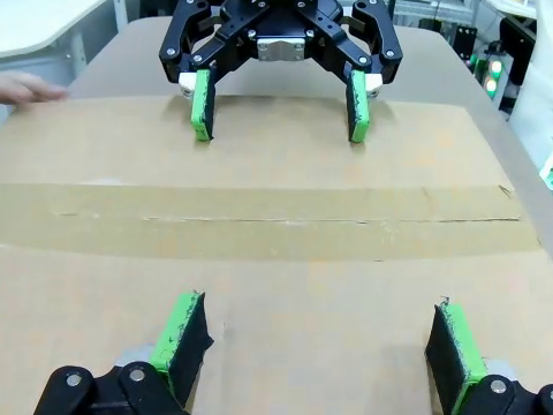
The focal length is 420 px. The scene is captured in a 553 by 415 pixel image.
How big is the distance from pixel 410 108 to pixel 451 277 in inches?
5.98

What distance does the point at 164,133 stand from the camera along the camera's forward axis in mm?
251

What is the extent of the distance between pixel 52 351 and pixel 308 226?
0.12 metres

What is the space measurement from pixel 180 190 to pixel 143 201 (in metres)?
0.02

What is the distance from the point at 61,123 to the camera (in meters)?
0.26

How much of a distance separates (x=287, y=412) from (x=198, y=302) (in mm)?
46

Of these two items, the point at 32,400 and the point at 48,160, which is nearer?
the point at 32,400

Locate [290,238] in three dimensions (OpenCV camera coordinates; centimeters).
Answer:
(0.6, 1.3, 18.3)

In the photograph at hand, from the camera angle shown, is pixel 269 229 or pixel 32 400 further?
pixel 269 229

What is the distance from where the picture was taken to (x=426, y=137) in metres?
0.24

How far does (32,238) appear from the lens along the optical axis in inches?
6.95

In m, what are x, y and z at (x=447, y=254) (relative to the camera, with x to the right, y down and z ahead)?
(0.076, 0.021, 0.175)

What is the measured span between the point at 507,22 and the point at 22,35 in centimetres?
203.9

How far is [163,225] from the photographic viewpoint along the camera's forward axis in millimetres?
190

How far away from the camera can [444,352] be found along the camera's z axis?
0.12 m

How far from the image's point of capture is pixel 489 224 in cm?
18.9

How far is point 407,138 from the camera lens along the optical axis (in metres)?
0.24

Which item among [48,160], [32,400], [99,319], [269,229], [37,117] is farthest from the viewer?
[37,117]

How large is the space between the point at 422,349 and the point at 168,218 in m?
0.13

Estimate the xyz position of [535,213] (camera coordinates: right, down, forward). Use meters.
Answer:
(0.255, 0.006, 0.358)

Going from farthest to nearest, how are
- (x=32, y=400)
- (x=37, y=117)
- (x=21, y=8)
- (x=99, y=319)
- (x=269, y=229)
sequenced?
(x=21, y=8), (x=37, y=117), (x=269, y=229), (x=99, y=319), (x=32, y=400)

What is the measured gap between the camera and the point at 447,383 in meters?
0.11
